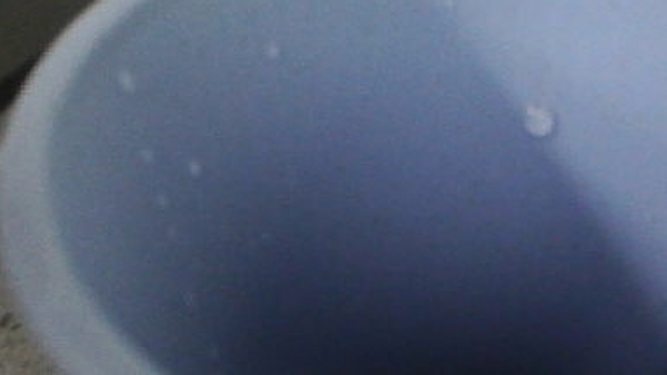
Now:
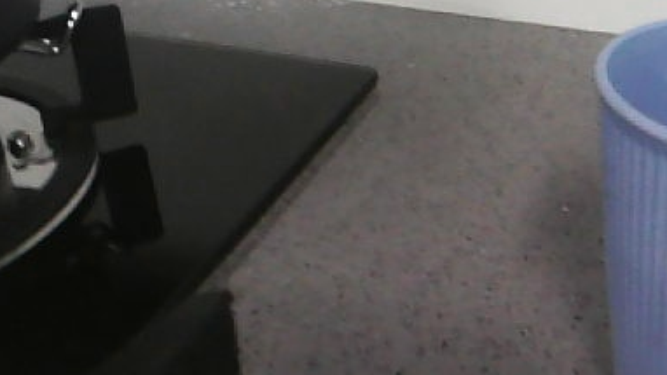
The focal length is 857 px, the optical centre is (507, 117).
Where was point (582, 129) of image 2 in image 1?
hidden
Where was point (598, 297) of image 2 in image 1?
hidden
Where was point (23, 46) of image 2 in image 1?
out of view
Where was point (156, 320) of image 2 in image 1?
out of view
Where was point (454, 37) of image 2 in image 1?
out of view
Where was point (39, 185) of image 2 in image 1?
out of view
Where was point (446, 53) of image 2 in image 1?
out of view
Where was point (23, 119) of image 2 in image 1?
out of view
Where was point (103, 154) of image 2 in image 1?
out of view
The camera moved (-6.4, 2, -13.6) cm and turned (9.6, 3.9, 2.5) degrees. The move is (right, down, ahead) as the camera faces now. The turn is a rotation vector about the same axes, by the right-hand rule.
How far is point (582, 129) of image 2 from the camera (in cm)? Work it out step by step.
Same point in image 1: hidden, so can't triangulate
Estimated depth ≈ 40.8 cm
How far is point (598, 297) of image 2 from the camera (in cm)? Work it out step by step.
Same point in image 1: hidden, so can't triangulate
Estimated depth ≈ 30.3 cm
